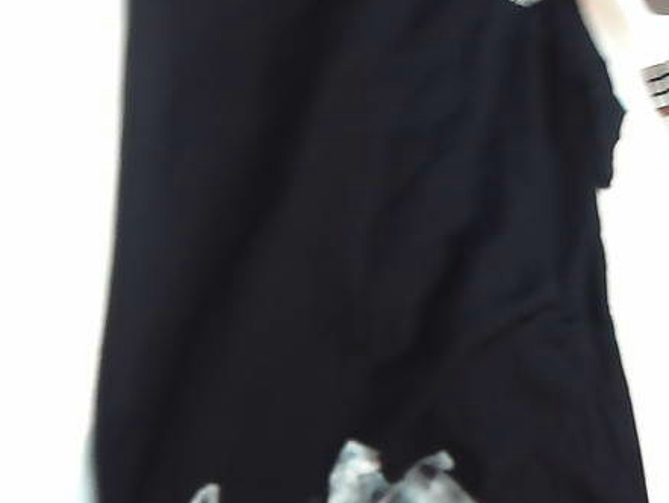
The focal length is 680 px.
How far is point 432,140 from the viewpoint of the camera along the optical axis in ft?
1.22

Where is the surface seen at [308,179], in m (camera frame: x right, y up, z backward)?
(-0.011, 0.029, -0.276)

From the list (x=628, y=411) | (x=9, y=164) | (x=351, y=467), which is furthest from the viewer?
(x=628, y=411)

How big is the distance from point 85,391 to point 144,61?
0.11 metres

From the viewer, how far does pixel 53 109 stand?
0.20 m

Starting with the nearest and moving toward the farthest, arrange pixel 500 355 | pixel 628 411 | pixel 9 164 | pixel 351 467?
1. pixel 9 164
2. pixel 351 467
3. pixel 500 355
4. pixel 628 411

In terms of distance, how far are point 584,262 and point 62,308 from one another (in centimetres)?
42.9

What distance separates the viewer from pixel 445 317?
33.5cm

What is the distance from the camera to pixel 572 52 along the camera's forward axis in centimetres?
61.6

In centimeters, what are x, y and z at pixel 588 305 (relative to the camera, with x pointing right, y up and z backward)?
(19.0, -4.0, -51.6)

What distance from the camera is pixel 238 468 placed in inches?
8.63

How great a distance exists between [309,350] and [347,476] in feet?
0.16

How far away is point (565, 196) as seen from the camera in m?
0.53

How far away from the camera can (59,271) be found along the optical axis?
191mm

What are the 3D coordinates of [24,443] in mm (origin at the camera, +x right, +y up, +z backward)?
(-78, -48, -173)

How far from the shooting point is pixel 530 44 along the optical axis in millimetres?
546

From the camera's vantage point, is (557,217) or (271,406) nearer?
(271,406)

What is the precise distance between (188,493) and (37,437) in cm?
4.9

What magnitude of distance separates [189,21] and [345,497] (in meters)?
0.18

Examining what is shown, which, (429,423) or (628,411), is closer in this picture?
(429,423)

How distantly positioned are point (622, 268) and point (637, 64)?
369mm

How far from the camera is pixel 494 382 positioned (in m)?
0.36
